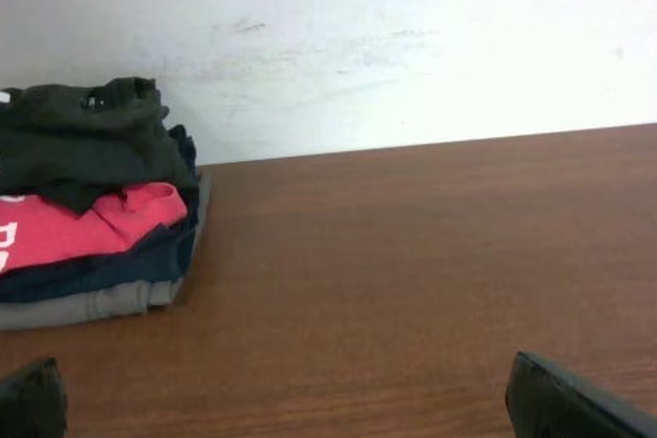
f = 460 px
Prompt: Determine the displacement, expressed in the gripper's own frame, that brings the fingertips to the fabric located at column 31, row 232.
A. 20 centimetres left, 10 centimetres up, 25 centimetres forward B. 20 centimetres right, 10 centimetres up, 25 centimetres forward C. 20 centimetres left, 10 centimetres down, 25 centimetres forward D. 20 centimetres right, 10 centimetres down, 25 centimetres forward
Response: C

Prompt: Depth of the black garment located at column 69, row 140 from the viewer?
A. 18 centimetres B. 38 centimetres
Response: B

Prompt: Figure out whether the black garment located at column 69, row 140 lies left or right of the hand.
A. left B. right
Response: A

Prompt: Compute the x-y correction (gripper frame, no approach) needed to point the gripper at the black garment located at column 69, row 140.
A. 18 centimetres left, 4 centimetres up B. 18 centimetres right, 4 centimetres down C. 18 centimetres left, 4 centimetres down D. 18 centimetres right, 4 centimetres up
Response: C

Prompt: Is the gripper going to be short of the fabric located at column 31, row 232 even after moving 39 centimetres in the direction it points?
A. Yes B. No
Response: B

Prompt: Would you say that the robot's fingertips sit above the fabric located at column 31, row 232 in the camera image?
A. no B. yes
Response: A

